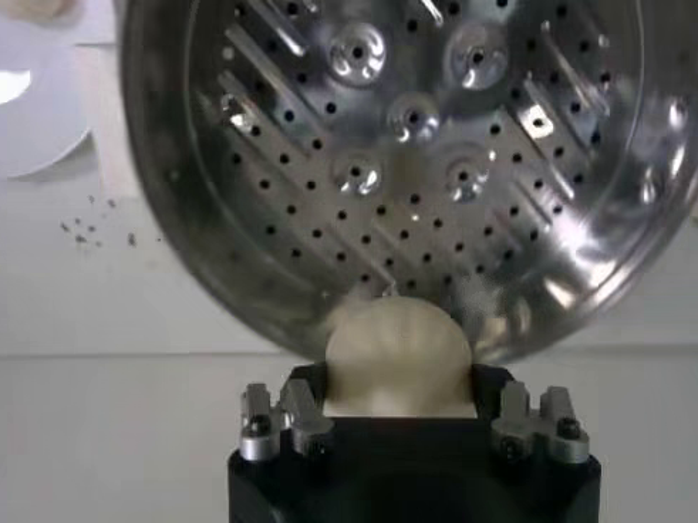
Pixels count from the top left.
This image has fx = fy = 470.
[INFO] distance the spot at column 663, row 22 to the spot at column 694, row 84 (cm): 4
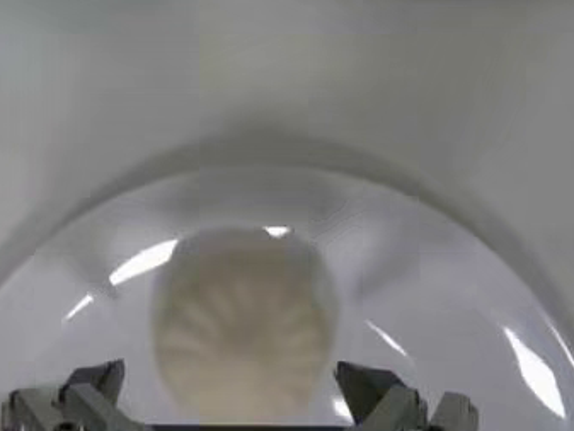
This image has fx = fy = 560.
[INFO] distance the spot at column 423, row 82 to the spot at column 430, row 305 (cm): 11
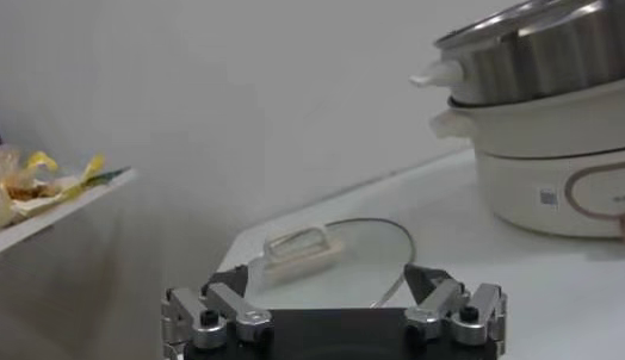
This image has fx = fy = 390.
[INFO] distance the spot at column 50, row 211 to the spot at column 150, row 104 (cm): 34
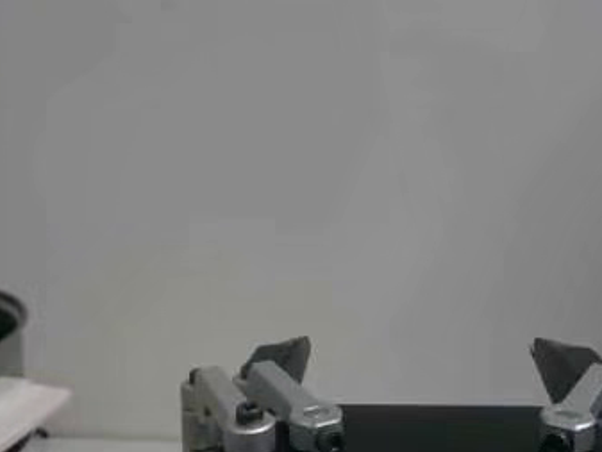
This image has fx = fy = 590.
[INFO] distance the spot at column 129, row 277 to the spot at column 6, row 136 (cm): 19
